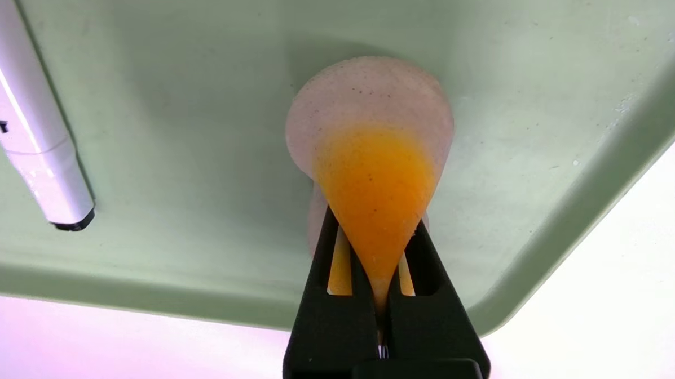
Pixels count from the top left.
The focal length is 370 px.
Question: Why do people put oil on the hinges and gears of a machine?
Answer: Oil reduces friction, so the parts move smoothly and wear out more slowly.

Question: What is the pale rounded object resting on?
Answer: It is on the light green tray.

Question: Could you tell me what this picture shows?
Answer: A black gripper with an orange patch between its fingers is over a pale, rounded object in a light green tray, with a whitish pen-like item off to one side.

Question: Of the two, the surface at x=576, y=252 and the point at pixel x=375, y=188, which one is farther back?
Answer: the surface at x=576, y=252

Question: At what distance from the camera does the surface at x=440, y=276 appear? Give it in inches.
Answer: 3.1 inches

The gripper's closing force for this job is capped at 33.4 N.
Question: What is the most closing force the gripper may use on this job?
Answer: 33.4 N

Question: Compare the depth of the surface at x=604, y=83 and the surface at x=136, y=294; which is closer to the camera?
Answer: the surface at x=604, y=83

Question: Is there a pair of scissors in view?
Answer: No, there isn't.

